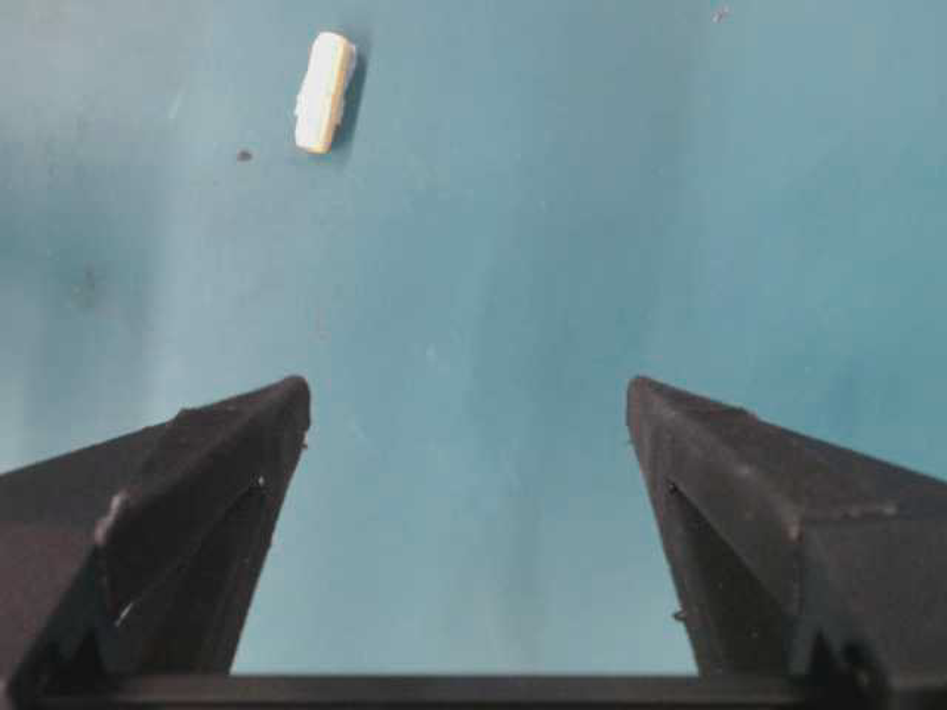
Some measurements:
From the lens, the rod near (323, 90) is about 19.8 cm away.
